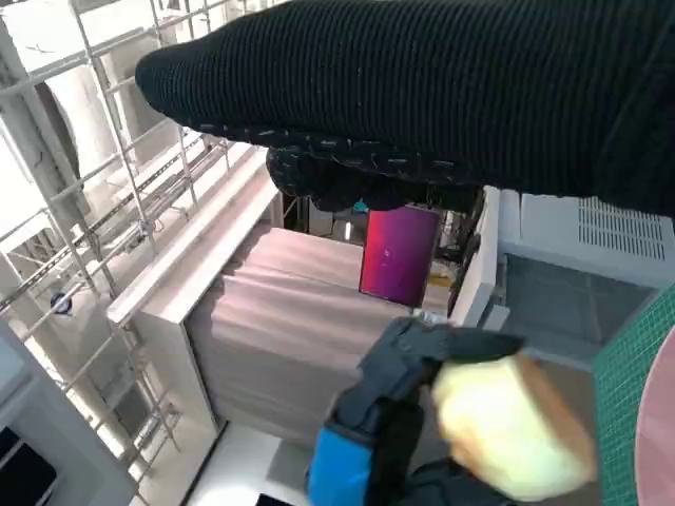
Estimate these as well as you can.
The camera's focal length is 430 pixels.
I need to know which of the spot at pixel <373, 433> and the spot at pixel <526, 432> is farther from the camera.
=> spot at pixel <373, 433>
I need to know which of the spot at pixel <505, 432> and the spot at pixel <365, 344> is farther from the camera.
=> spot at pixel <365, 344>
Guess how far the spot at pixel <531, 448> is from the lens. In cm, please. No need to be exact.
=> 15
